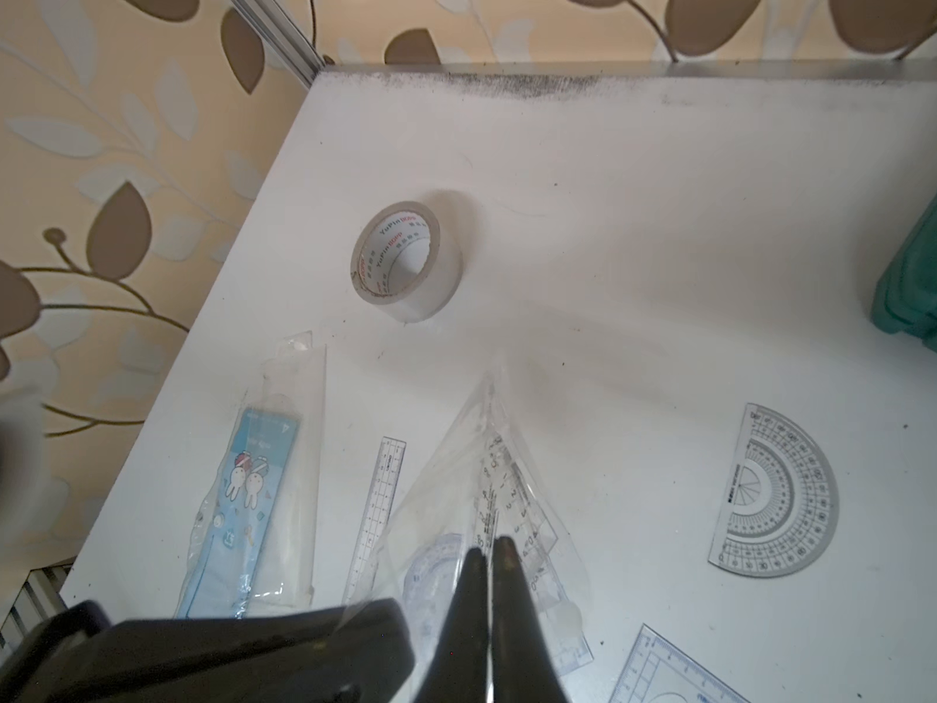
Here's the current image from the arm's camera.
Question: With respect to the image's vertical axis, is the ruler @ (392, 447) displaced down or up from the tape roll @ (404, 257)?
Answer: down

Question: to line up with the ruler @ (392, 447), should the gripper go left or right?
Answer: left

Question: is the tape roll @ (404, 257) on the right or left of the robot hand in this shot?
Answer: left

